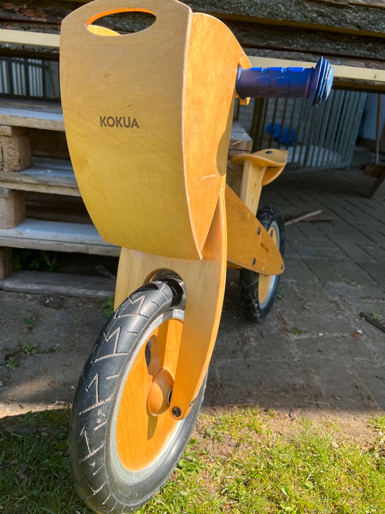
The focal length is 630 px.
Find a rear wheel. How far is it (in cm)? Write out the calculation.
Position in the image: (258, 282)
Edge pixels: (252, 322), (275, 206)
Apparent size = sqrt((275 - 252)^2 + (322 - 206)^2) = 118 px
Real size: about 26.2 cm
Depth = focal length * real size / apparent size = 630 * 26.2 / 118 = 139.9 cm
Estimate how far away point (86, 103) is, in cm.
82.8
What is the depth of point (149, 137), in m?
0.816
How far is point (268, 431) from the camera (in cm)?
110.2
